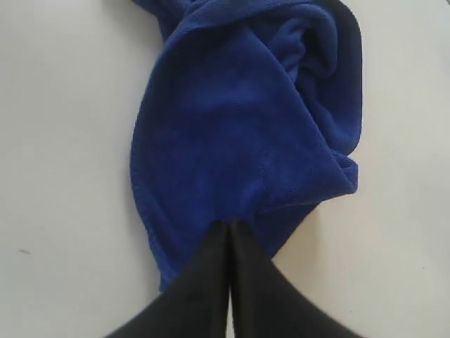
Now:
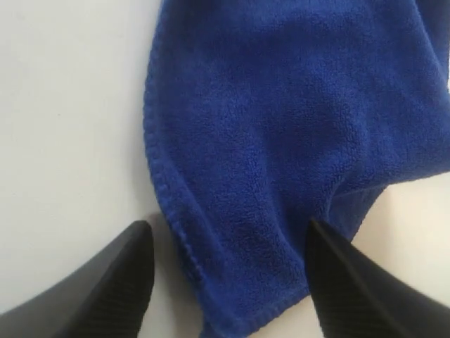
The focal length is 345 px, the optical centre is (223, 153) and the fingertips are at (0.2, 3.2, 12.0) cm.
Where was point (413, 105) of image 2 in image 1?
[303, 153]
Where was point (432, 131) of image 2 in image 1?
[316, 169]
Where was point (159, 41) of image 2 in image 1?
[140, 121]
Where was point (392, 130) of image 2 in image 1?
[290, 169]
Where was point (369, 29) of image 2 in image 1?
[272, 108]
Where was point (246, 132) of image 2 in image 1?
[197, 170]
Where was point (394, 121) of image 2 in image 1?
[291, 163]
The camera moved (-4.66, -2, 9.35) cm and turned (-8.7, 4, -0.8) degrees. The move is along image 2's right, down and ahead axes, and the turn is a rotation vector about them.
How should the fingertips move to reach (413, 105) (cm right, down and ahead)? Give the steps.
In image 1: (303, 153)
Lens distortion: small
Corrected for the turn = (303, 153) rotated by (8.7, -4, 0.8) degrees = (279, 102)
Parallax in x = 279 - 413 = -134 px
Pixels from centre = 279 - 223 = 56 px
Depth = (focal length · move right - pixels from centre · move ahead) / parallax = (345 · (-4.66) - 56 · 9.35) / (-134) = (-1607.7 - 523.6) / (-134) = -2131.3 / (-134) = 15.9 cm
Right of the camera ≈ 8.6 cm
Down from the camera ≈ -2.2 cm
From the fingertips = (right, down, depth) - fingertips = (8.6, -2.2, 15.9) - (0.2, 3.2, 12.0) = (8.4, -5.4, 3.9) cm
Would the fingertips close on that exact spot? no
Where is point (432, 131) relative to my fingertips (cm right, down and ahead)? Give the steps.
In image 1: (316, 169)
Lens distortion: small
Corrected for the turn = (316, 169) rotated by (8.7, -4, 0.8) degrees = (291, 118)
Parallax in x = 291 - 432 = -141 px
Pixels from centre = 291 - 223 = 68 px
Depth = (focal length · move right - pixels from centre · move ahead) / parallax = (345 · (-4.66) - 68 · 9.35) / (-141) = (-1607.7 - 635.8) / (-141) = -2243.5 / (-141) = 15.9 cm
Right of the camera ≈ 9.4 cm
Down from the camera ≈ -1.0 cm
From the fingertips = (right, down, depth) - fingertips = (9.4, -1.0, 15.9) - (0.2, 3.2, 12.0) = (9.2, -4.2, 3.9) cm
Would the fingertips close on that exact spot? no
